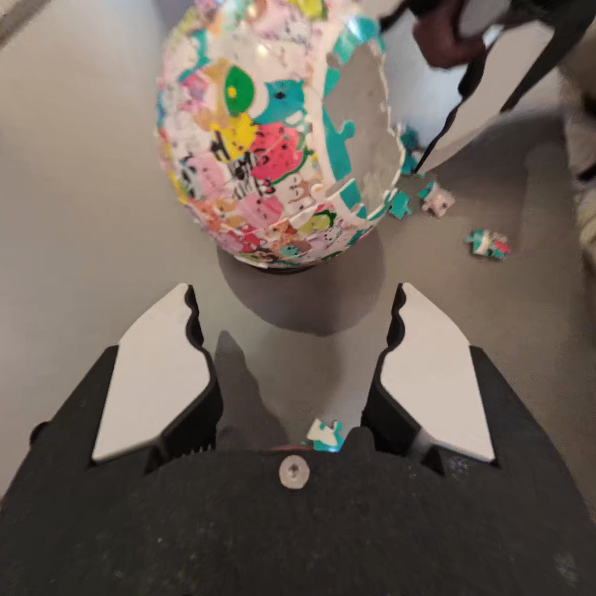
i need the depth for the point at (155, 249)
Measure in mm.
That's 192 mm.
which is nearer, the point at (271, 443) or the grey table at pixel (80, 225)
The point at (271, 443) is closer to the camera.
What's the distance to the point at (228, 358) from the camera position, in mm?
It's about 173 mm away.
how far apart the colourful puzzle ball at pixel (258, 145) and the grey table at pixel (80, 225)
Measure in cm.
Around 18.4 cm, point to point.
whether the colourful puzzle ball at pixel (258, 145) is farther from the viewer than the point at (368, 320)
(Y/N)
N.
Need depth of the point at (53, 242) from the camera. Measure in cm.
I'd say 18.6 cm.
